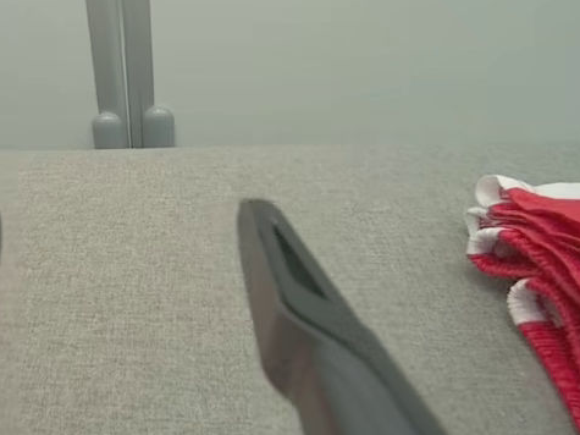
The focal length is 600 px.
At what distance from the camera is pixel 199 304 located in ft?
0.895

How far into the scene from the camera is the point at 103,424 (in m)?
0.216

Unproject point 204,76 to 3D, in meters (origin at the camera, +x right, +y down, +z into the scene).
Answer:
(-0.087, -0.151, 0.644)

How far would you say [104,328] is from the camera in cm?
25.2

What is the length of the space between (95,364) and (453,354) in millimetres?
142

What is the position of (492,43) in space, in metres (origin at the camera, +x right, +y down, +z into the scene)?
(0.197, -0.178, 0.684)

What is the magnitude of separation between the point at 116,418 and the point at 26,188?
175mm

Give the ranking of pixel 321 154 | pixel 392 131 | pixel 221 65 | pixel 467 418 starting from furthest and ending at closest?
pixel 392 131
pixel 221 65
pixel 321 154
pixel 467 418

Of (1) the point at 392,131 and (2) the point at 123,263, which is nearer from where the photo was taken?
(2) the point at 123,263

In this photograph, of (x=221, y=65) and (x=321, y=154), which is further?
(x=221, y=65)

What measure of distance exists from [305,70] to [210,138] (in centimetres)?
12.5

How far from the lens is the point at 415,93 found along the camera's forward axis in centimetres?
70.0

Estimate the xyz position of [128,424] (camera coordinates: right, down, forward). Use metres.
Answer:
(-0.057, 0.076, 0.218)

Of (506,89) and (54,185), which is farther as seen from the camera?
(506,89)

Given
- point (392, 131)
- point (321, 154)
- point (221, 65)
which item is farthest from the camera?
point (392, 131)

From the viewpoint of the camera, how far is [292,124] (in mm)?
692

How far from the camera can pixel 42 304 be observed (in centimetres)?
25.8

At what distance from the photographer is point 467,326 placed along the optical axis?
0.288m

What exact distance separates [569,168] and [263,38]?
32.3cm

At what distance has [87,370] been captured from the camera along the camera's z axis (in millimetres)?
233

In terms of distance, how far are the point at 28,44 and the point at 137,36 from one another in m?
0.117

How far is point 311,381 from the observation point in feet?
0.277

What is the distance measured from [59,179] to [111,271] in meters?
0.102
